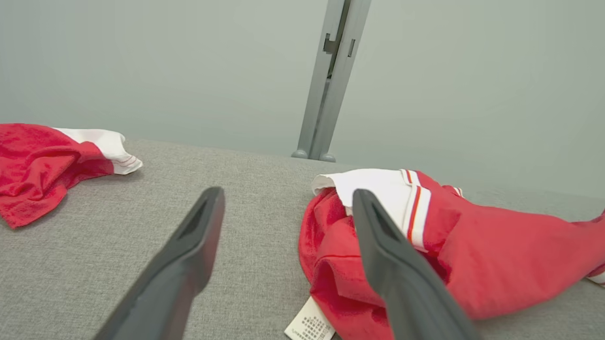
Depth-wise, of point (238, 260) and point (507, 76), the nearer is point (238, 260).
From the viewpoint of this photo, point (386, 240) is 0.08 m away.
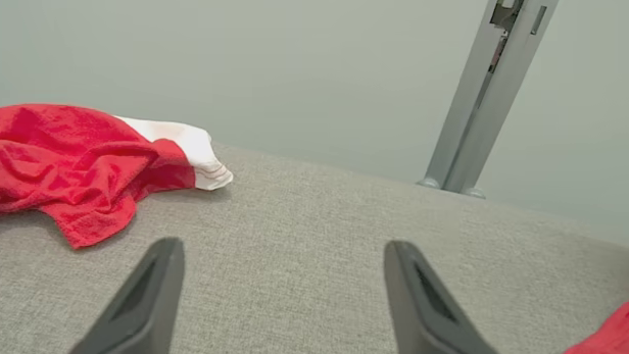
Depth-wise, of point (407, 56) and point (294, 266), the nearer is point (294, 266).
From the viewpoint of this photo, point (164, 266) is 0.09 m away.
